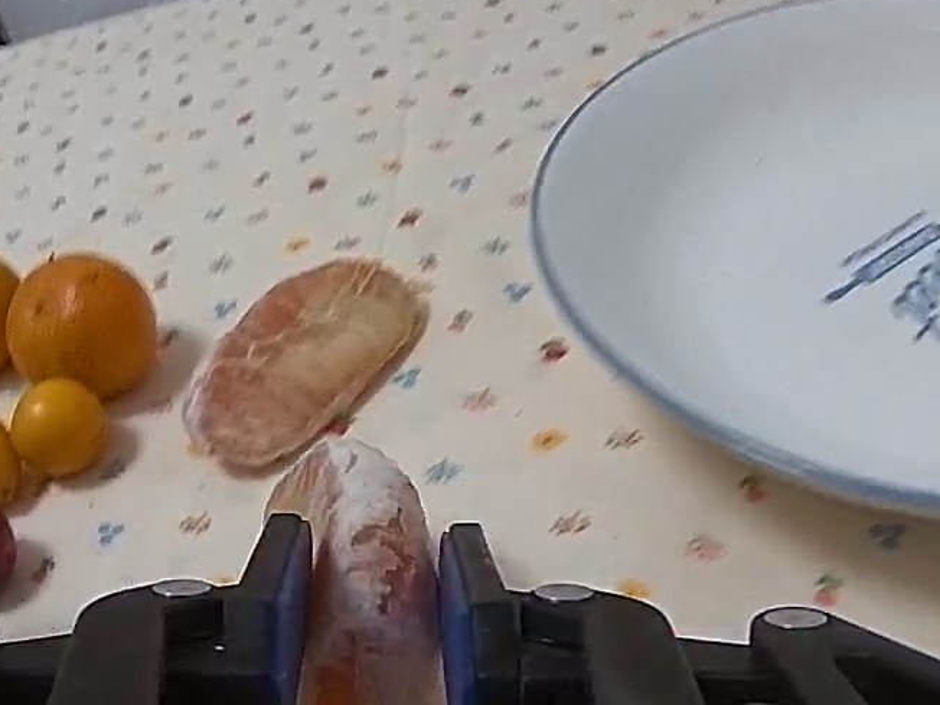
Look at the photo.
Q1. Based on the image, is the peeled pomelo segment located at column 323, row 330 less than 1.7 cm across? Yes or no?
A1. No

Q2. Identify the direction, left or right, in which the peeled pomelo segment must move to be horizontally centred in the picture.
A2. Right

